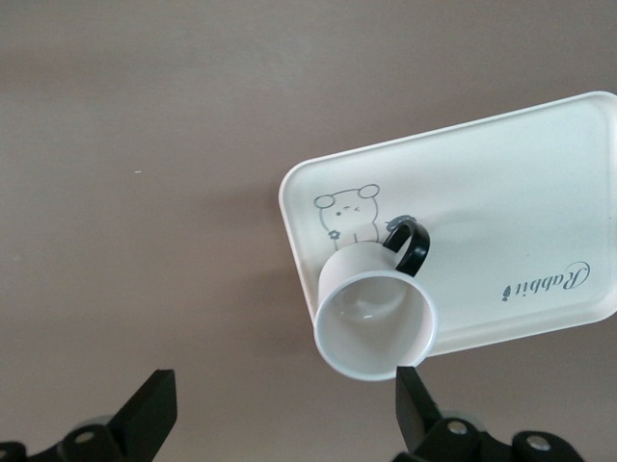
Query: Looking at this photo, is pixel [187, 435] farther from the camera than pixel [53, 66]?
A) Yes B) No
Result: A
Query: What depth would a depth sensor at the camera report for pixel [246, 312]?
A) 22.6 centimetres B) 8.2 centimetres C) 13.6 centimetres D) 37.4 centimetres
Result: D
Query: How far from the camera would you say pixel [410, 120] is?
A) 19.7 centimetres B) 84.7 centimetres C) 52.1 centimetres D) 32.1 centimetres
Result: D
